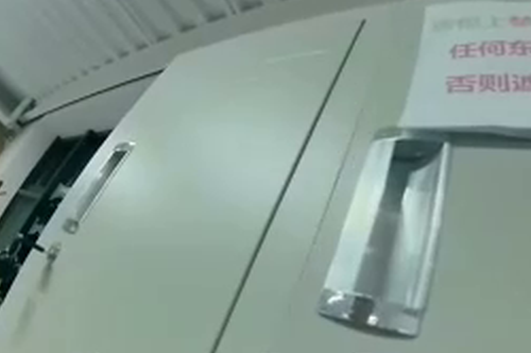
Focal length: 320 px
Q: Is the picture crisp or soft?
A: It is rather soft and blurry, with fine details hard to make out.
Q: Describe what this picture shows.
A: A tilted view shows pale cabinet doors with shiny silver handles, a paper sign at the upper right and a ridged white ceiling above.
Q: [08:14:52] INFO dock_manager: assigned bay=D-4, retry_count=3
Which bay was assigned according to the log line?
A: Bay D-4
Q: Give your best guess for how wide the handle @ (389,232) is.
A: About 4.2cm.
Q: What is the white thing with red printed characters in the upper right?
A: It is a paper notice with Chinese text on it.
